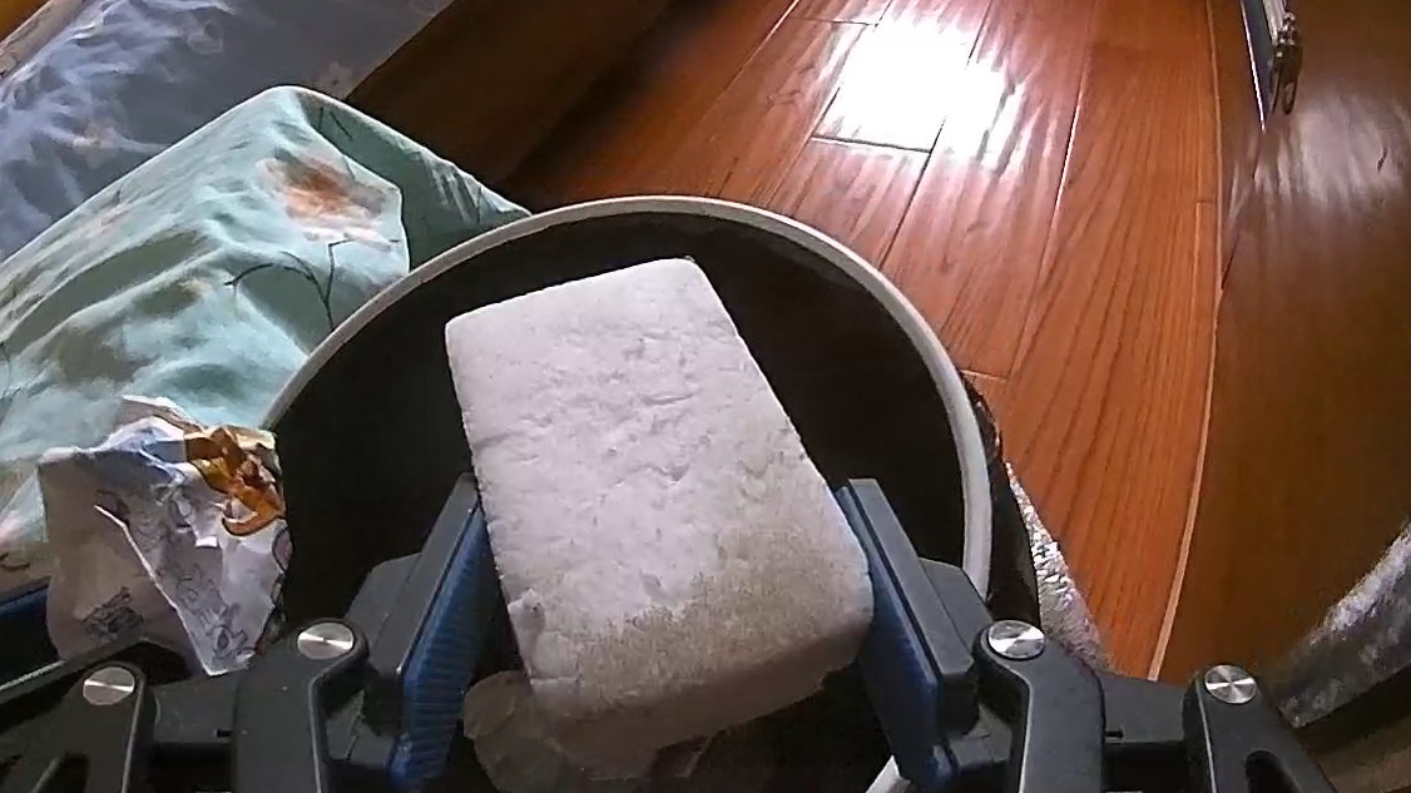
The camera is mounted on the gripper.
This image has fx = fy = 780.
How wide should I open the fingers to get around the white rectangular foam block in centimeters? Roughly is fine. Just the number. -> 5
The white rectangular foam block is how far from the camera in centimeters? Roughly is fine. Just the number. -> 11
